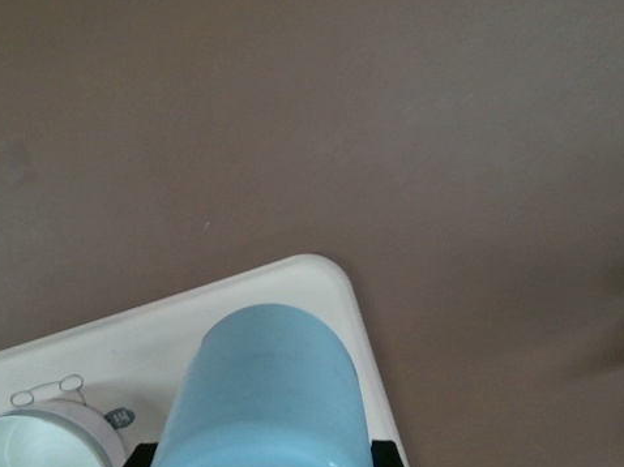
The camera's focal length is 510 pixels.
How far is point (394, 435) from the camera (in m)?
0.387
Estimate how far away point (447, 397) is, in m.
0.387
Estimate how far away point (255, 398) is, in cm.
12.8
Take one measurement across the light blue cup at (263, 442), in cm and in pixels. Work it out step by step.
Actual size ≈ 5.3 cm
Edges: (161, 442), (368, 442)
Apparent size = 368 - 161 = 207 px
